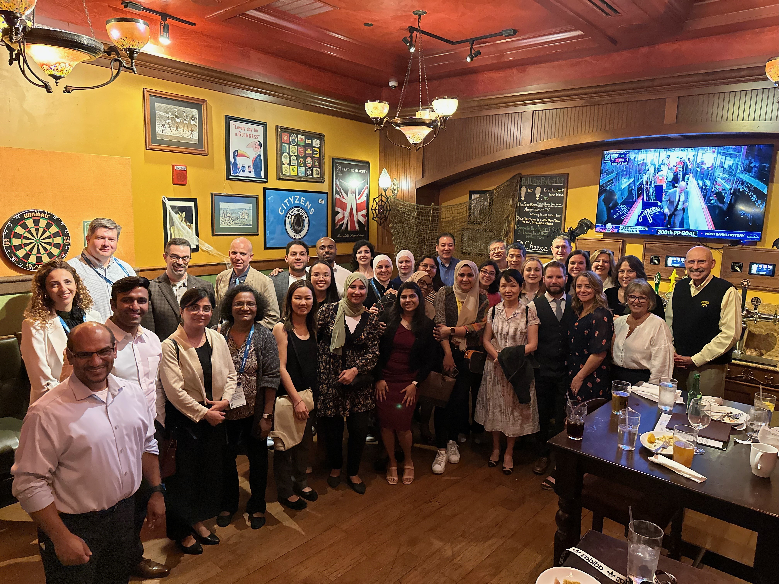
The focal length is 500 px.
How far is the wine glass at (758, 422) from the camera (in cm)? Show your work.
Edges: (756, 406), (756, 437)
Physical size ≈ 15.6 cm
Apparent size = 437 - 406 = 31 px
Distance from the camera = focal length · physical size / apparent size = 500 · 15.6 / 31 = 251.6 cm
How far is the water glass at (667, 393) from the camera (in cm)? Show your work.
Edges: (669, 377), (663, 411)
Physical size ≈ 18.8 cm
Apparent size = √((669 - 663)² + (411 - 377)²) = 35 px
Distance from the camera = focal length · physical size / apparent size = 500 · 18.8 / 35 = 268.6 cm
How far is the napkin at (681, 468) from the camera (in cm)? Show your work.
Edges: (652, 456), (704, 480)
Physical size ≈ 25.1 cm
Apparent size = √((704 - 652)² + (480 - 456)²) = 57 px
Distance from the camera = focal length · physical size / apparent size = 500 · 25.1 / 57 = 220.2 cm
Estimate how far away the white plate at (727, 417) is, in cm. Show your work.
Edges: (711, 409), (746, 421)
Physical size ≈ 20.7 cm
Apparent size = √((746 - 711)² + (421 - 409)²) = 37 px
Distance from the camera = focal length · physical size / apparent size = 500 · 20.7 / 37 = 279.7 cm
